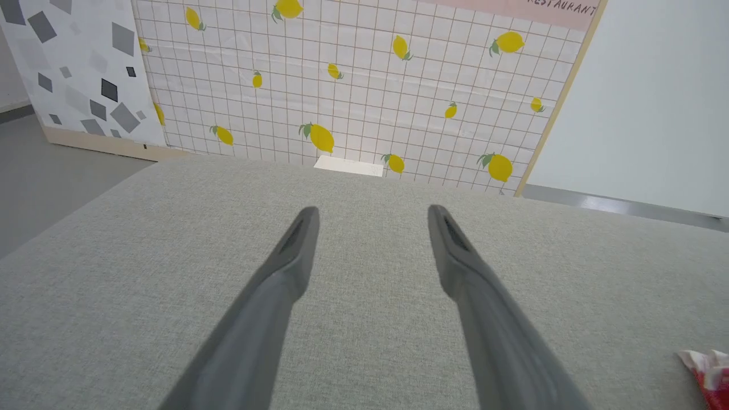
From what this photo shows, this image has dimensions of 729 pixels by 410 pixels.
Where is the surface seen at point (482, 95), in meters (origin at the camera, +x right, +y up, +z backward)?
(0.336, 0.278, -0.779)

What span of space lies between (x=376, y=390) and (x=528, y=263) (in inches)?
7.74

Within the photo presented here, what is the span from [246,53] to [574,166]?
119.8 centimetres

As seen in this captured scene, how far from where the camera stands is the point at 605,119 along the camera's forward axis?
92.9cm

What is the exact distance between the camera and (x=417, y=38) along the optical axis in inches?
28.45

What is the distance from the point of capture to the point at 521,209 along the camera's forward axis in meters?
0.383

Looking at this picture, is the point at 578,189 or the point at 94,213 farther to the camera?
the point at 578,189

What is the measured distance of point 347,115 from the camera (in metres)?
0.848

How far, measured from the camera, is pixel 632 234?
35.8cm

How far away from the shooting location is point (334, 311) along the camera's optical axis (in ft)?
0.681

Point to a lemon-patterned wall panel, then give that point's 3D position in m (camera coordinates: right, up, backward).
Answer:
(353, 85), at (-0.030, 0.314, -0.801)

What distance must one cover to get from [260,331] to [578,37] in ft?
3.111

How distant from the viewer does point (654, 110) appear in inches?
35.22

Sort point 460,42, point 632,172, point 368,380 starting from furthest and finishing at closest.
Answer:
point 632,172 → point 460,42 → point 368,380

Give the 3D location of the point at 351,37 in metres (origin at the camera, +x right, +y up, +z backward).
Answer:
(-0.032, 0.420, -0.737)

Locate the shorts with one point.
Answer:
[711, 373]

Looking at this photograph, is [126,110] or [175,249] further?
[126,110]

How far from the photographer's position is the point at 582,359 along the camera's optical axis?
194 millimetres

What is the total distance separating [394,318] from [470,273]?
0.152m
